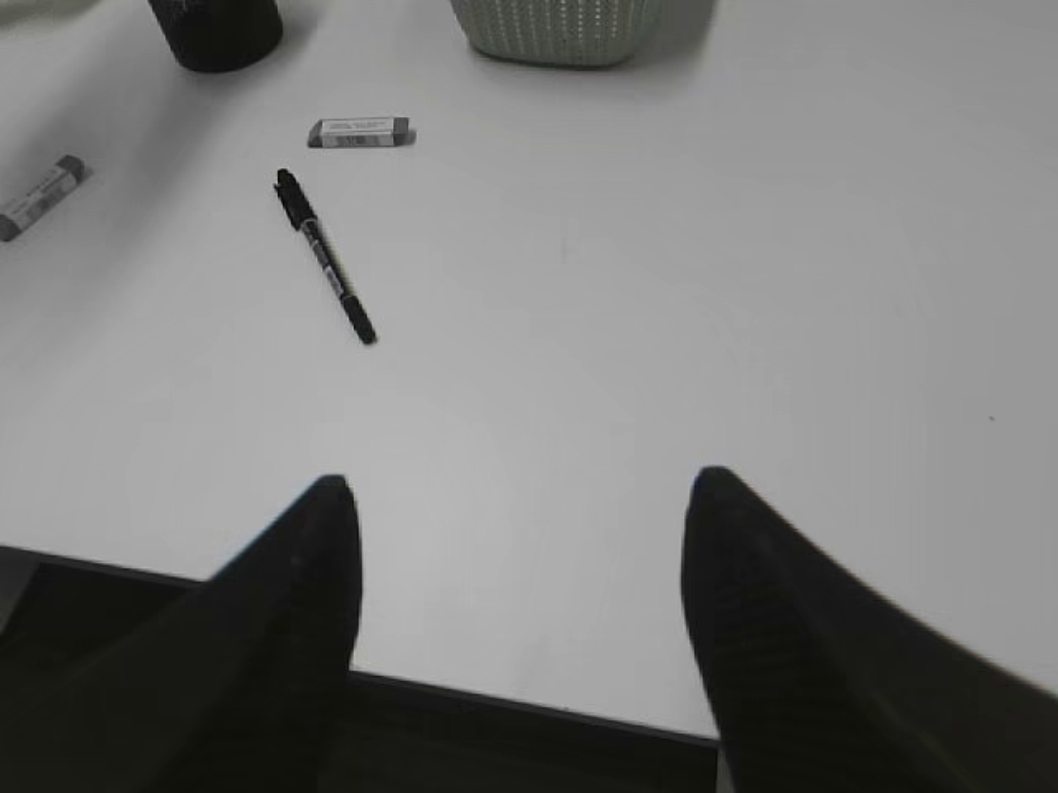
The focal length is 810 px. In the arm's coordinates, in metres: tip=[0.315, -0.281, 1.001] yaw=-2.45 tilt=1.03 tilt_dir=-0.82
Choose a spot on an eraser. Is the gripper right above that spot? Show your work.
Eraser: pixel (333, 132)
Going straight down, the gripper lands at: (575, 768)
Error right in the image ≈ -0.130 m
Error up in the image ≈ 0.350 m
Image right, in the arm's axes = (cos(yaw), sin(yaw)) = (cos(-2.45), sin(-2.45)) = (-0.770, -0.638)
Image up, in the arm's axes = (-sin(yaw), cos(yaw)) = (0.638, -0.770)
Move = error right · image right + error up · image up = -0.130 · (-0.770, -0.638) + 0.350 · (0.638, -0.770) = (0.323, -0.187) m
Goal = tip + move = (0.315, -0.281) + (0.323, -0.187) = (0.638, -0.468) m
Distance to move = √(0.323² + (-0.187)²) = 0.373 m
Lined up (within 0.02 m)? 0.373 ≥ 0.02, so no
